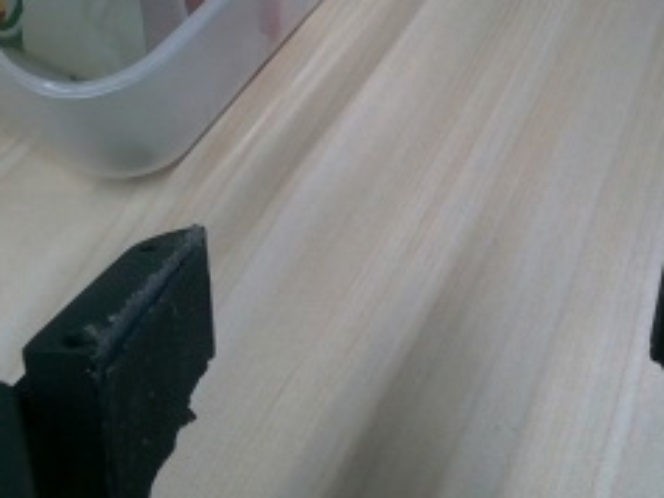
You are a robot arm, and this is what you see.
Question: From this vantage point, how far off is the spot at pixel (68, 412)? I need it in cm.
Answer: ~6.7 centimetres

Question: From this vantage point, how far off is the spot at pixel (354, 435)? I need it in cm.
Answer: ~15.0 centimetres

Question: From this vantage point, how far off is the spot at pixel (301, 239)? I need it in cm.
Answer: ~17.2 centimetres

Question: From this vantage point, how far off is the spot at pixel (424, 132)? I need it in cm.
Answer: ~18.7 centimetres

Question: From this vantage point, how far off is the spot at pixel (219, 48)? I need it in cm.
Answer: ~15.8 centimetres

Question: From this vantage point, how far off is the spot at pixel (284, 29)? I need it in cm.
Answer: ~19.2 centimetres

